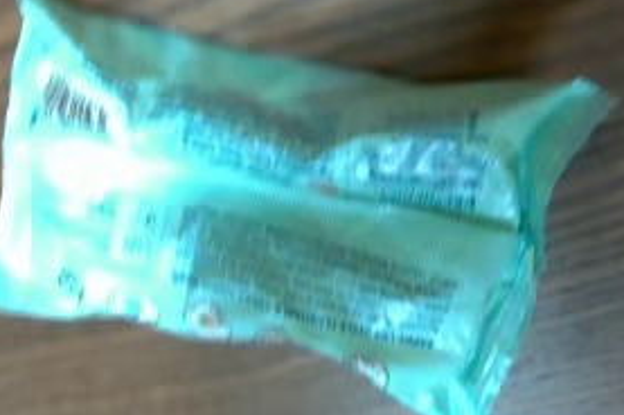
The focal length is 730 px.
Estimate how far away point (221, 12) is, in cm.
16.5
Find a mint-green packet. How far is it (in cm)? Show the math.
Position in the image: (260, 199)
Endpoints: (4, 157), (542, 259)
Size in the image = √((542 - 4)² + (259 - 157)²) = 548 px
Physical size ≈ 12.5 cm
Depth = focal length · physical size / size in the image = 730 · 12.5 / 548 = 16.7 cm
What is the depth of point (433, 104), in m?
0.146
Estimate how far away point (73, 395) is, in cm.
22.5
